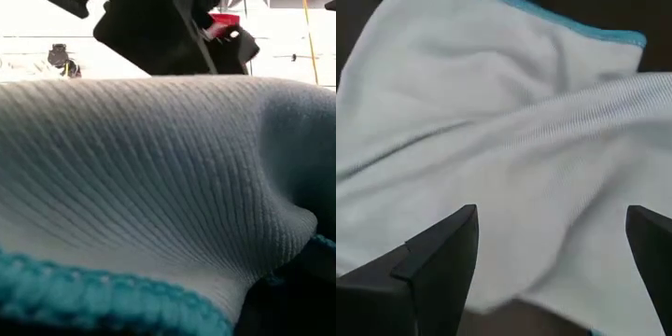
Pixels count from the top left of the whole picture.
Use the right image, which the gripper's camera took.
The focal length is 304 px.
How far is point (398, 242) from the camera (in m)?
0.168
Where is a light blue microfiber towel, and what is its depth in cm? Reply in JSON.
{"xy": [536, 121], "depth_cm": 15.1}
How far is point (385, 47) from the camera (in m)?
0.194
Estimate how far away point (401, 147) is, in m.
0.176
